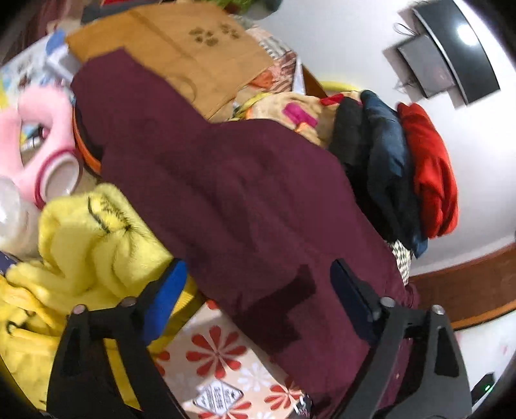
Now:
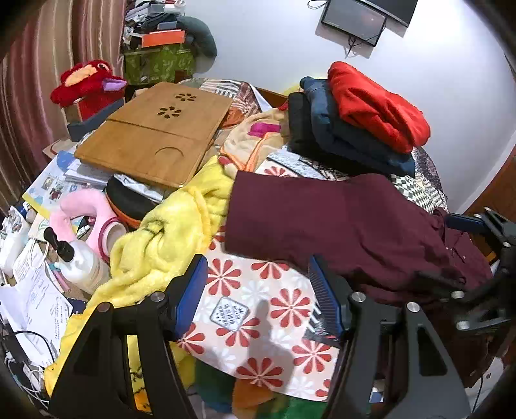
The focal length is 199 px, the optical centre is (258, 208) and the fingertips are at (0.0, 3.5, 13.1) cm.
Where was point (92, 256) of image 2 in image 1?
[18, 212]
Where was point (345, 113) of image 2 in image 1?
[422, 181]
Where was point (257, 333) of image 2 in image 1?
[245, 416]
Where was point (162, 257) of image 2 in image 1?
[115, 275]
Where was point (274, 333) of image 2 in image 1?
[262, 415]
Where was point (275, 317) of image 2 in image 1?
[268, 402]
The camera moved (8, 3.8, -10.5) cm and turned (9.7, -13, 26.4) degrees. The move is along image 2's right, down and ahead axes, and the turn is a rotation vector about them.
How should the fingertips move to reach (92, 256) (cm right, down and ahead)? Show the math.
Match in image 1: (18, 212)
Lens distortion: too large to triangulate
Depth by eye ≈ 21.1 cm
Right of the camera ≈ -24.7 cm
Down from the camera ≈ 7.2 cm
Offset = (right, down, depth) − fingertips = (-24.7, 7.2, 21.1) − (0.0, 3.5, 13.1) = (-24.7, 3.7, 8.0) cm
Is that point where the fingertips would close? no
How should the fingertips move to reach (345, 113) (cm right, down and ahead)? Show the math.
Match in image 1: (422, 181)
Lens distortion: too large to triangulate
Depth by eye ≈ 25.0 cm
Right of the camera ≈ 12.9 cm
Down from the camera ≈ -14.0 cm
Offset = (right, down, depth) − fingertips = (12.9, -14.0, 25.0) − (0.0, 3.5, 13.1) = (12.9, -17.5, 11.9) cm
Is that point where the fingertips would close? no
